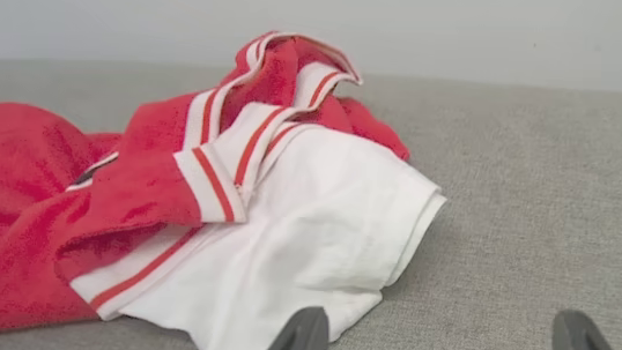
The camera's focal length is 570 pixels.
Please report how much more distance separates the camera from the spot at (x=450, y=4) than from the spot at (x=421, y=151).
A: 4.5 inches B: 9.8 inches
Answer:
B
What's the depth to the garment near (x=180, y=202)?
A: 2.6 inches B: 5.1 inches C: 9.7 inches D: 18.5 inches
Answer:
C
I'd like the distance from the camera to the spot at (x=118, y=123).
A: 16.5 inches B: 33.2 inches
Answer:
A
